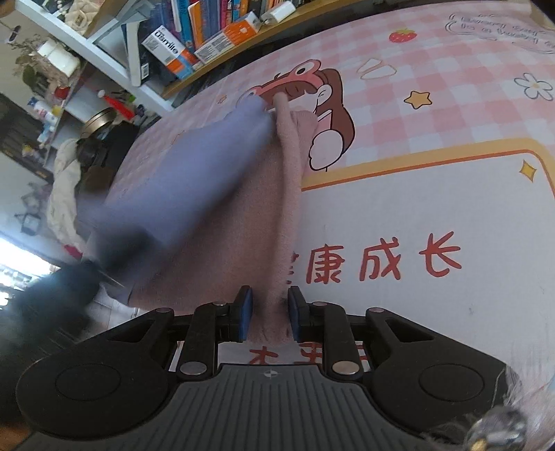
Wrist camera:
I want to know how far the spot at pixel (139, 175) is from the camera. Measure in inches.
The spot at pixel (139, 175) sits about 19.3 in away.

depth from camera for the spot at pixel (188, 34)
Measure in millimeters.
The depth is 441 mm.

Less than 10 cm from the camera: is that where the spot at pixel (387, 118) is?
No.

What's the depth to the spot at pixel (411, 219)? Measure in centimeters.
Maybe 14.3 cm.

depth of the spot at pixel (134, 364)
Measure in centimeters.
The spot at pixel (134, 364) sits about 5.3 cm away.

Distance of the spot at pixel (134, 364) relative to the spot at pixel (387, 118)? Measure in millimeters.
approx 226 mm

